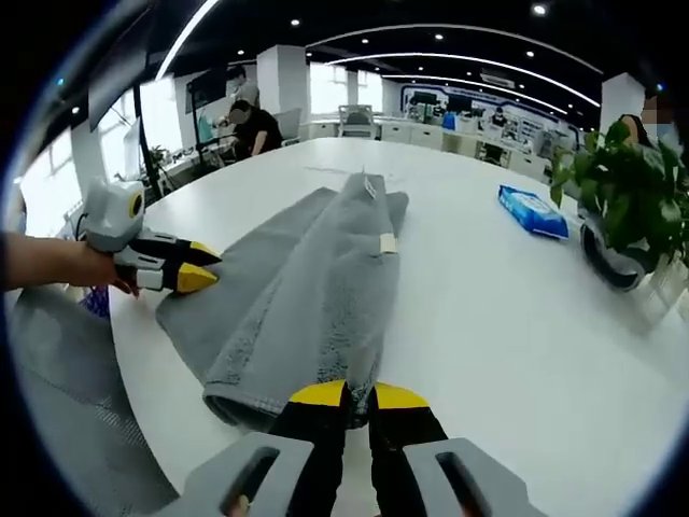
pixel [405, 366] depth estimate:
0.155 m
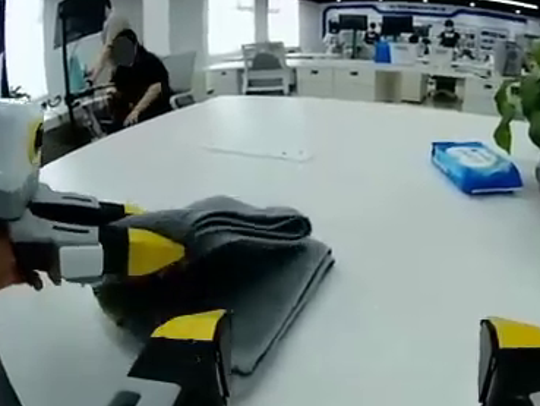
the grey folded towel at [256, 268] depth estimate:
0.291 m
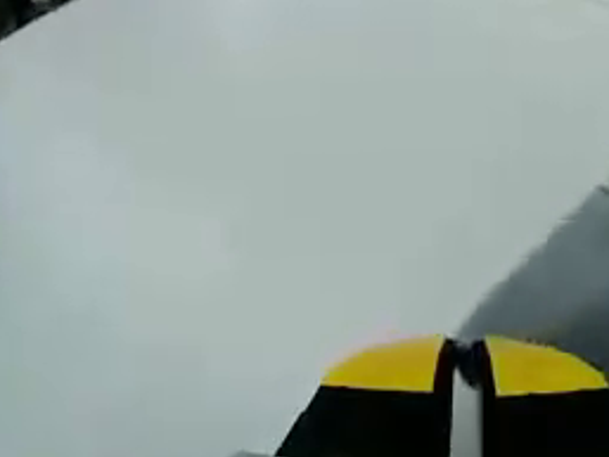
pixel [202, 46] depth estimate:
0.346 m
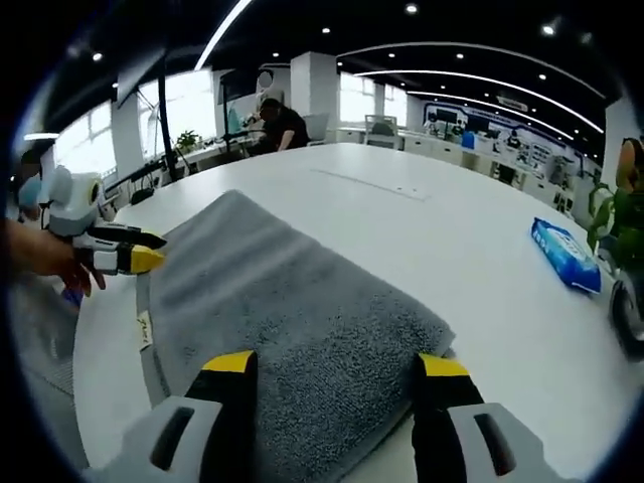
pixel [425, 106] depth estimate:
4.970 m
